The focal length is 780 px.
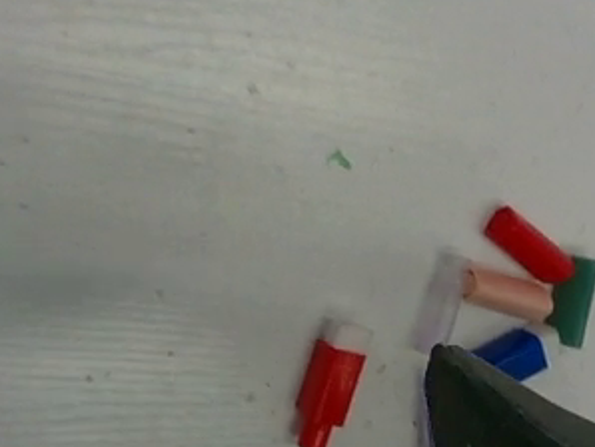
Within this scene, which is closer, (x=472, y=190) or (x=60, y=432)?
(x=60, y=432)

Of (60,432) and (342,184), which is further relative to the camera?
(342,184)

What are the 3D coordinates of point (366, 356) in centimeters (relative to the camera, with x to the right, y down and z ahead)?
(2.1, 4.2, 24.7)

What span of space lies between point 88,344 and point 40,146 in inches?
2.23

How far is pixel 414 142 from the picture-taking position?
0.797 ft

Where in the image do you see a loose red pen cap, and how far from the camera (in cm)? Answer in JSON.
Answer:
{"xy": [330, 386], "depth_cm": 23.3}

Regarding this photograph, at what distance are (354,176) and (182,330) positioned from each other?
6.9cm

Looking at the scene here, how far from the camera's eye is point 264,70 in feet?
0.73

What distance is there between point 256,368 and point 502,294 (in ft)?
0.27

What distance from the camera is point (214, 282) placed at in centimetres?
22.6

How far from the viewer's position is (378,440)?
254mm

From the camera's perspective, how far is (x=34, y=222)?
0.20 meters

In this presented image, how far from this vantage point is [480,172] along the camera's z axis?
0.25m

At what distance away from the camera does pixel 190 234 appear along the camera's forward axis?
0.22 meters

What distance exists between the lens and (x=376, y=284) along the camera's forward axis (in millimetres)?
245

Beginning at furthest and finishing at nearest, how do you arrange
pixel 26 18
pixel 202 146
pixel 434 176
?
pixel 434 176 > pixel 202 146 > pixel 26 18

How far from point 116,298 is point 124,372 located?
0.02 metres

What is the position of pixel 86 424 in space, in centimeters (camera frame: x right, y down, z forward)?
(-6.0, 5.7, 21.9)
